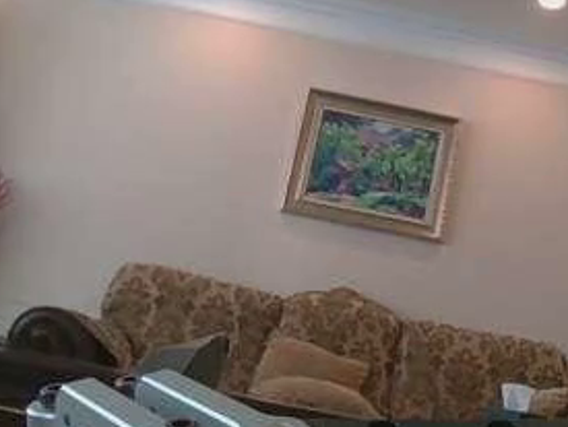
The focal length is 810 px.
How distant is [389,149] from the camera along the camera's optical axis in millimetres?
3958

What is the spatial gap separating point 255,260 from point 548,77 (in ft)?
5.806

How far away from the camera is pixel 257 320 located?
3517 millimetres

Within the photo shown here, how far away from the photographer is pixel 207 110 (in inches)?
159.49

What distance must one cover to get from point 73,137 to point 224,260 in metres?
0.957

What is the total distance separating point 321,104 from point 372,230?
68.2cm

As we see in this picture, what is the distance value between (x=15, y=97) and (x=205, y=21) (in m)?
0.996

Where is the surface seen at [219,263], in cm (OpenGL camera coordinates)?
(-28.7, -22.8, -387.5)

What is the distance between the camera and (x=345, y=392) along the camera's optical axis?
114.58 inches

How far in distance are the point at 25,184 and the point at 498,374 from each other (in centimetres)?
234.9

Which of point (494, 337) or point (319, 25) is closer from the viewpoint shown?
point (494, 337)

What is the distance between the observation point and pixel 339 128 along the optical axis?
3.991 metres

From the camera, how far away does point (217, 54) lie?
4118 millimetres

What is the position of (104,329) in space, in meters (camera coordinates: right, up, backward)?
(-0.654, -0.425, -3.131)

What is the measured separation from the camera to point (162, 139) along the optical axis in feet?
13.193

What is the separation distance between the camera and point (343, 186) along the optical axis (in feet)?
12.908

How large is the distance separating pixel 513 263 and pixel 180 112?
178.6 cm

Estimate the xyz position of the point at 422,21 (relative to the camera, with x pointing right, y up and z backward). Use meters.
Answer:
(0.719, 0.995, -4.084)

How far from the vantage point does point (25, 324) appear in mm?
2907
